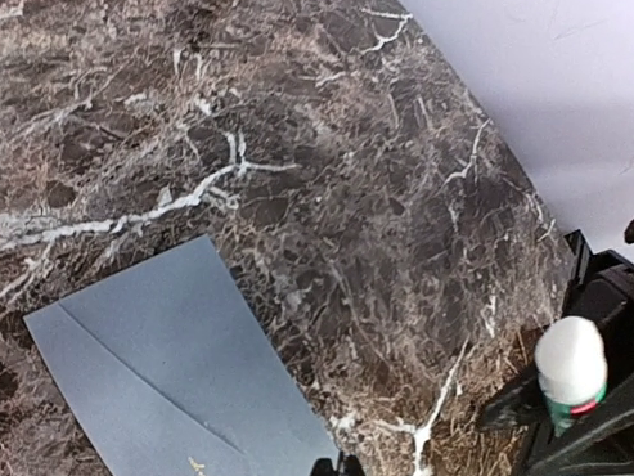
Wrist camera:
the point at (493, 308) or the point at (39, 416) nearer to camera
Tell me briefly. The point at (39, 416), I think.
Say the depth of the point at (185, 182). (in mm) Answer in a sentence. Its depth is about 247 millimeters.
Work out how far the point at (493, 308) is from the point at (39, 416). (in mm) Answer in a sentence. They're about 365 millimeters apart.
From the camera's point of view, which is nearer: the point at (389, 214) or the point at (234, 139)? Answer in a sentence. The point at (234, 139) is in front.
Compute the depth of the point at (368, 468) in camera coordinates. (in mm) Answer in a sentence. It's about 244 millimeters away.
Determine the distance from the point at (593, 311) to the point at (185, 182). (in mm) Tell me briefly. Looks like 218 millimeters.
